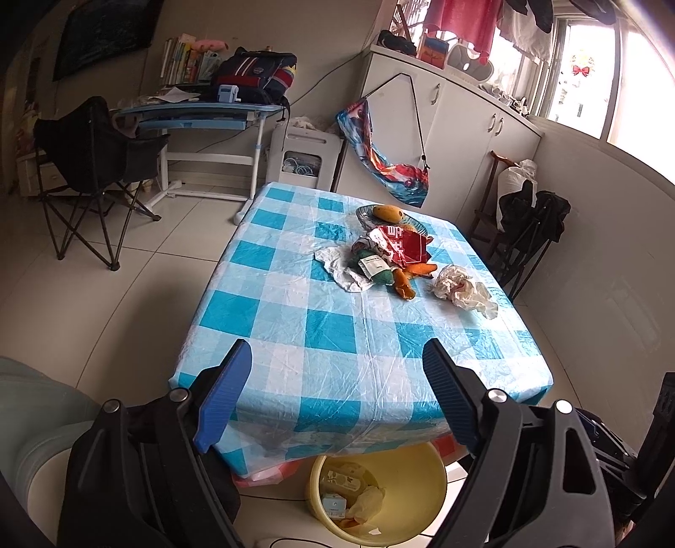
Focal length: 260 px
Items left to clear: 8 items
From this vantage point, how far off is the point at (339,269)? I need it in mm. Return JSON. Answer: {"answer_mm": 366}
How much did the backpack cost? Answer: Can't tell from the photo
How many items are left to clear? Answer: 8 items
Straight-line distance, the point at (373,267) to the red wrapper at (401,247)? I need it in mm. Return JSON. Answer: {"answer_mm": 96}
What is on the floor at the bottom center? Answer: A yellow trash bin
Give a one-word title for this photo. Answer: Clutter
